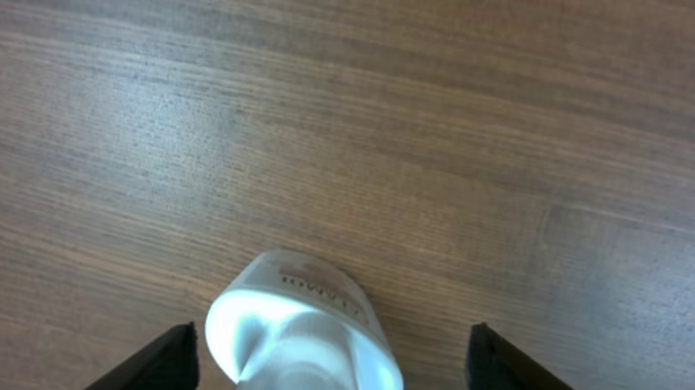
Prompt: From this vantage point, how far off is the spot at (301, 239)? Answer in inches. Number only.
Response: 8.5

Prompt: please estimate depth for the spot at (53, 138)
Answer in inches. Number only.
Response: 8.3

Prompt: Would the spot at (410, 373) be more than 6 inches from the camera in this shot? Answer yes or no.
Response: Yes

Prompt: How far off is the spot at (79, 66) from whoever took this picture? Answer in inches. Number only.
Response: 8.3

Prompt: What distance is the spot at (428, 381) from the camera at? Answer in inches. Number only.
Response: 8.6

